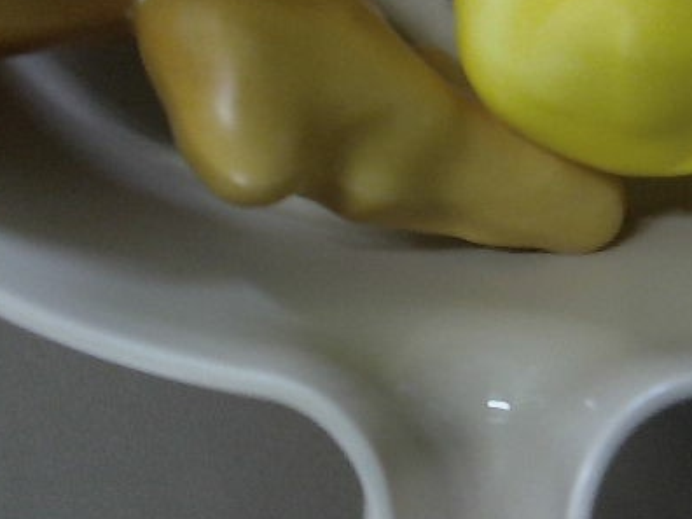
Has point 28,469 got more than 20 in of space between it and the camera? nope
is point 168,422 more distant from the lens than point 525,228 yep
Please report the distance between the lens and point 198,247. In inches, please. about 5.9 in
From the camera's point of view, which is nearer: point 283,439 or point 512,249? point 512,249
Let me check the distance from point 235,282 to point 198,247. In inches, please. about 0.4 in
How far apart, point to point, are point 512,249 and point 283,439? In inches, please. about 2.7 in
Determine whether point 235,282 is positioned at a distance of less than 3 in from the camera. nope
